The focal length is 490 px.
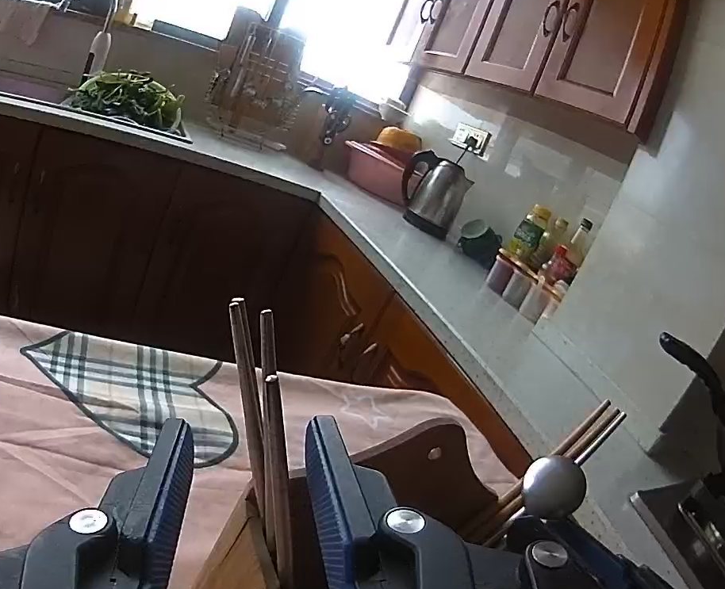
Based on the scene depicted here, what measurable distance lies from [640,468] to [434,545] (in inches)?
29.18

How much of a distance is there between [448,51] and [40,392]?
1.44m

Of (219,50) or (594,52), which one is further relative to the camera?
(219,50)

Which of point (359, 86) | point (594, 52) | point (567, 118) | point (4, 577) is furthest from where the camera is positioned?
point (359, 86)

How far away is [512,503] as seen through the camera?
0.24 m

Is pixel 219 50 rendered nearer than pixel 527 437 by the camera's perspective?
No

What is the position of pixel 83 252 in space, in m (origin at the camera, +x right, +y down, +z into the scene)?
(-0.692, -0.111, 1.084)

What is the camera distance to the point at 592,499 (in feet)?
1.60

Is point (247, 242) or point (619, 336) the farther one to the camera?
point (247, 242)

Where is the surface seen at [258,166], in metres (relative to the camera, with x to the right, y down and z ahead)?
(-0.259, -0.330, 1.211)

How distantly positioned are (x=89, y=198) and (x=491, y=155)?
1.23 m

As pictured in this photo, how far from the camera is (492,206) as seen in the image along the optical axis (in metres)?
1.49

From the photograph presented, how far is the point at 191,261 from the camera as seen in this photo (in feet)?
3.98

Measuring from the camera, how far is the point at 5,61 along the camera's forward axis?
113.4 centimetres

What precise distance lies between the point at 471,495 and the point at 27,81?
1.58m

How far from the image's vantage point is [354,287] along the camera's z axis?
1038 mm

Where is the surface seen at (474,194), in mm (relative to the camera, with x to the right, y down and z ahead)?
(379, -323, 1569)

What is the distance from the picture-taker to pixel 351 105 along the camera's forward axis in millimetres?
1554

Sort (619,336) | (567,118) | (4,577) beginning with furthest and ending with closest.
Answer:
(567,118)
(619,336)
(4,577)

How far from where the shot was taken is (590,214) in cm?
119.1

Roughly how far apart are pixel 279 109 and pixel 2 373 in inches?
52.91

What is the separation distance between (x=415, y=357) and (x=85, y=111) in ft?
3.20

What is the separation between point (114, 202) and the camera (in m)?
1.06
